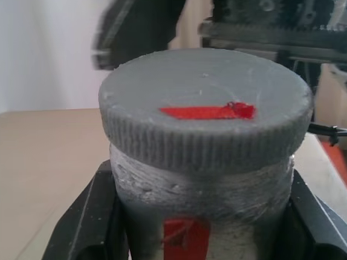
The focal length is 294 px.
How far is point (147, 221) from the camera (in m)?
0.07
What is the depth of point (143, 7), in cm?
10.0
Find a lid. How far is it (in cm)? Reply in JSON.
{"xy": [206, 118], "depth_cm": 5.5}
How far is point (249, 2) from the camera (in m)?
0.12
